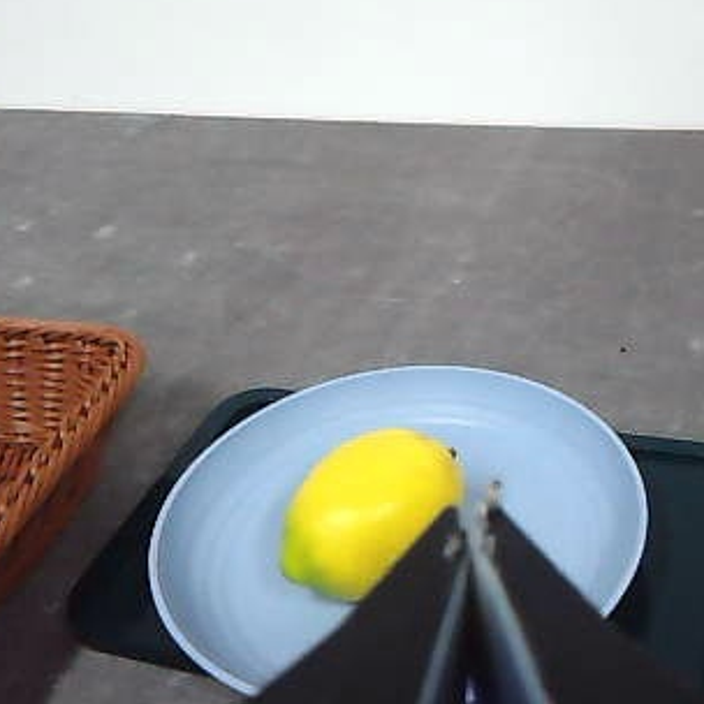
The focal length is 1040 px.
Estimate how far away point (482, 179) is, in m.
0.72
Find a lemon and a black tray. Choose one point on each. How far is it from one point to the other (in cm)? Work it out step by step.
Lemon: at (376, 492), depth ≈ 38.7 cm
Black tray: at (691, 600), depth ≈ 40.1 cm
Difference in the image plane ≈ 12.7 cm
Depth difference = 40.1 − 38.7 = 1.4 cm
Straight-line distance = √(difference in the image plane² + depth difference²) = √(12.7² + 1.4²) = 12.8 cm
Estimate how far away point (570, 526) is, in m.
0.43
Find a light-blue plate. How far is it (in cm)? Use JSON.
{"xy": [228, 603], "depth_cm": 40.8}
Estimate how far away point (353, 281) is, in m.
0.62
